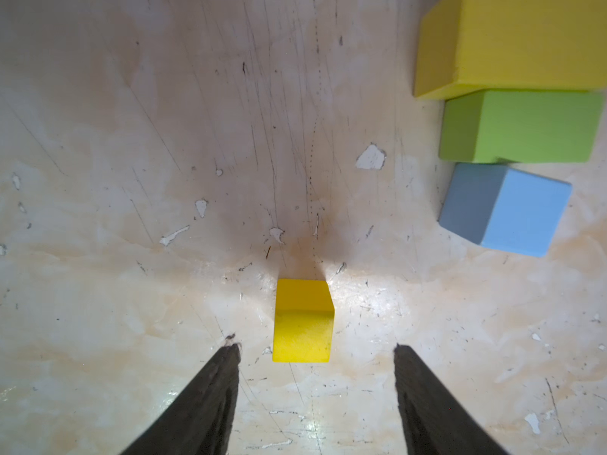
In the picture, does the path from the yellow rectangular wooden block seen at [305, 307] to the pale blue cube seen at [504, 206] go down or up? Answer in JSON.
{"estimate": "up"}
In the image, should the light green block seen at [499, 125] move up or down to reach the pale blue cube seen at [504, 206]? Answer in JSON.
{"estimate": "down"}
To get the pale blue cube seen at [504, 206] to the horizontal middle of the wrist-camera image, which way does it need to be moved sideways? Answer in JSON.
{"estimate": "left"}
